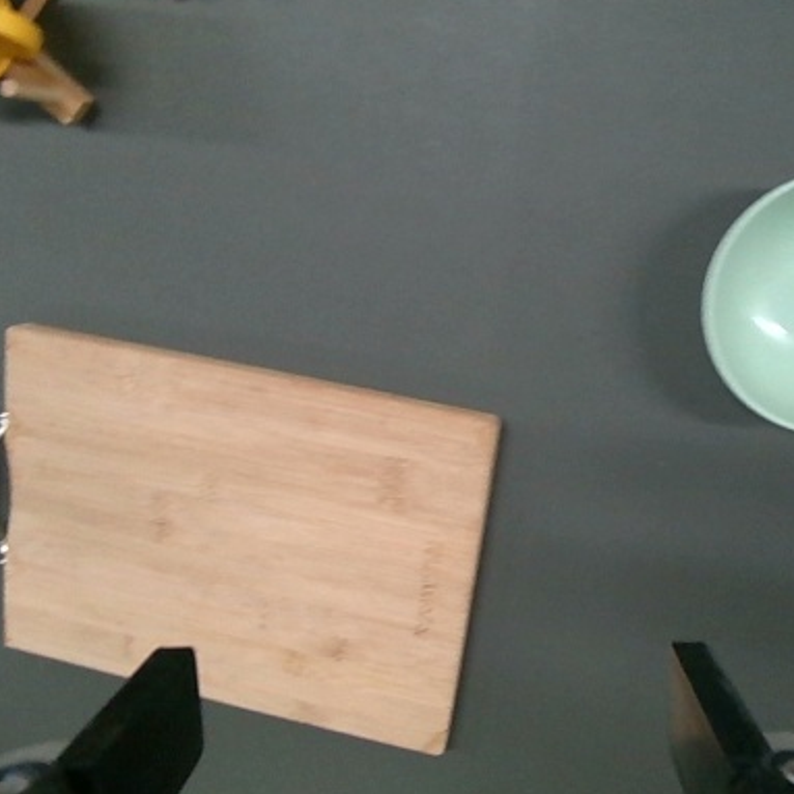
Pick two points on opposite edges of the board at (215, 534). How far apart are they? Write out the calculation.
Real span: about 32.8 cm
Endpoints: (10, 493), (474, 586)
Span in the image = sqrt((474 - 10)^2 + (586 - 493)^2) = 473 px
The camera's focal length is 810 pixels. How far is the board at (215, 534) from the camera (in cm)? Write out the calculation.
Depth = focal length * real span / span in the image = 810 * 32.8 / 473 = 56.2 cm
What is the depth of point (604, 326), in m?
0.475
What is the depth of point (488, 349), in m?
0.489
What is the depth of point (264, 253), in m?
0.499
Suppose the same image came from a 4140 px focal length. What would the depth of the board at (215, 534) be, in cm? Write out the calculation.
Depth = focal length * real span / span in the image = 4140 * 32.8 / 473 = 287.1 cm
